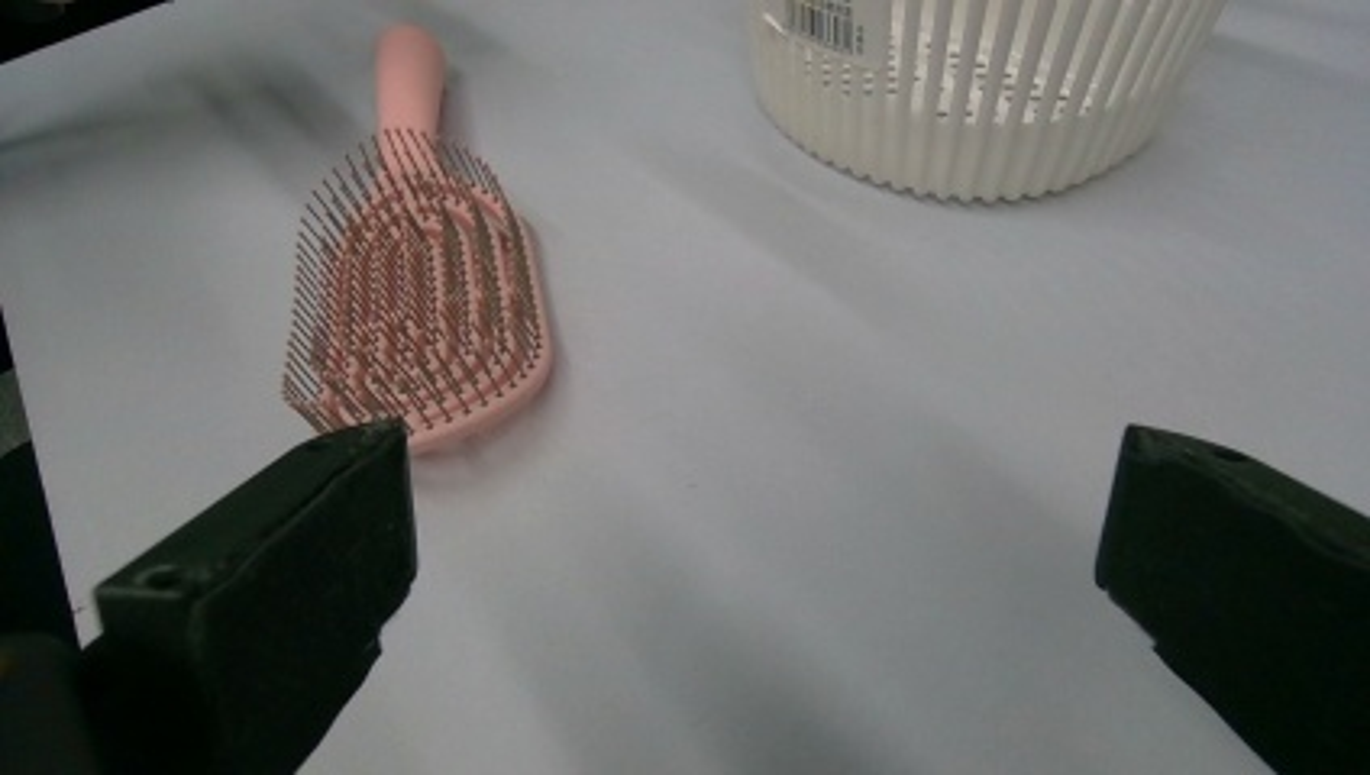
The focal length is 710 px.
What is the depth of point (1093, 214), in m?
0.22
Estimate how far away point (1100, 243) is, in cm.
20.9
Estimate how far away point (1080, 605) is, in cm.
14.8
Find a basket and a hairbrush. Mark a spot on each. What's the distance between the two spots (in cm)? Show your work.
Basket: pixel (983, 101), depth ≈ 19.6 cm
Hairbrush: pixel (421, 337), depth ≈ 20.8 cm
Gap across the image ≈ 17.5 cm
Depth gap = 20.8 − 19.6 = 1.2 cm
Distance = √(gap across the image² + depth gap²) = √(17.5² + 1.2²) = 17.5 cm
